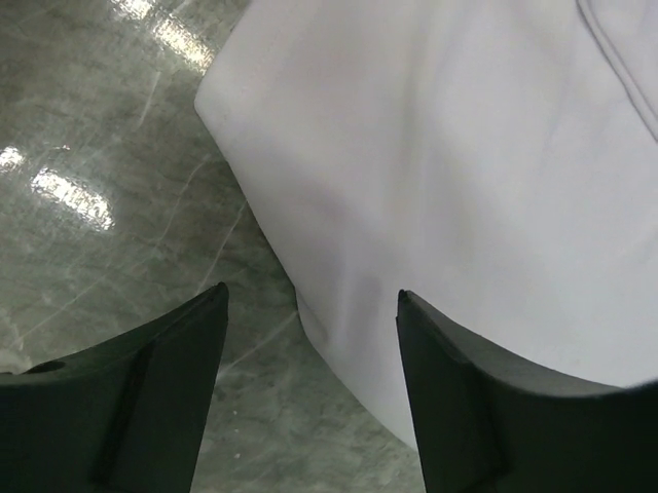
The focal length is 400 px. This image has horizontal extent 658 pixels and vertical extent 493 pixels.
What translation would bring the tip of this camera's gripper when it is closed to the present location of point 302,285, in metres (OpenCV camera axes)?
(-0.005, -0.001, 0.033)

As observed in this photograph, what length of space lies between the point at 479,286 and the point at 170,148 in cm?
16.5

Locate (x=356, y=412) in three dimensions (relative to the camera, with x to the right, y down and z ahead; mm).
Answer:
(15, 88, 216)

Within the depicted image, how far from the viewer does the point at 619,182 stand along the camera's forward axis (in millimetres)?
228

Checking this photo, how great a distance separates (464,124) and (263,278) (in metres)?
0.12

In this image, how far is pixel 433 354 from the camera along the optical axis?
3.87 inches

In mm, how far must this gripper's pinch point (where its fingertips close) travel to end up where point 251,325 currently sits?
45

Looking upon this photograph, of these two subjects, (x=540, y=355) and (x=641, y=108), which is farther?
(x=540, y=355)

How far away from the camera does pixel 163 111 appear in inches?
5.63

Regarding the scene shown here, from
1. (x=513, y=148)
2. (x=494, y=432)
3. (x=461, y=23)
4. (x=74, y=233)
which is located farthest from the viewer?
(x=513, y=148)

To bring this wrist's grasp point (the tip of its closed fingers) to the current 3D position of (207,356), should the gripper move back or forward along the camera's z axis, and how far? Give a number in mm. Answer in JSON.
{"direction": "back", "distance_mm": 25}

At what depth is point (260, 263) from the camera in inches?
6.79

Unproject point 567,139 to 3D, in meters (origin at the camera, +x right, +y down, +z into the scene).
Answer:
(0.124, -0.057, 0.206)

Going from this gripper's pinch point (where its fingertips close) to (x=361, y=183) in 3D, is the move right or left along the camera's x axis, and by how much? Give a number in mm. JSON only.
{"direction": "right", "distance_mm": 21}

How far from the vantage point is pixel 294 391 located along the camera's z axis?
19.8 centimetres

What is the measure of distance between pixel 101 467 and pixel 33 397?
2.7 centimetres

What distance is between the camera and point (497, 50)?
17.9 centimetres

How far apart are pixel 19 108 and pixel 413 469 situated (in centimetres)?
26.4

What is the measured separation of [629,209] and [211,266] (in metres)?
0.24

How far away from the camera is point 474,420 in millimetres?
70

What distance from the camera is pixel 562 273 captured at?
0.767ft

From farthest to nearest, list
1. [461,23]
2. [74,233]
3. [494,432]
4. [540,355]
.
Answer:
1. [540,355]
2. [461,23]
3. [74,233]
4. [494,432]

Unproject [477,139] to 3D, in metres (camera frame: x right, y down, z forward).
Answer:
(0.071, -0.052, 0.189)

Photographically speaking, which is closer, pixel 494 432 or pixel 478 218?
pixel 494 432

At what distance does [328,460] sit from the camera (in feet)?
0.72

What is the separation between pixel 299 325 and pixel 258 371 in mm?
29

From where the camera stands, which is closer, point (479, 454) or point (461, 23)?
point (479, 454)
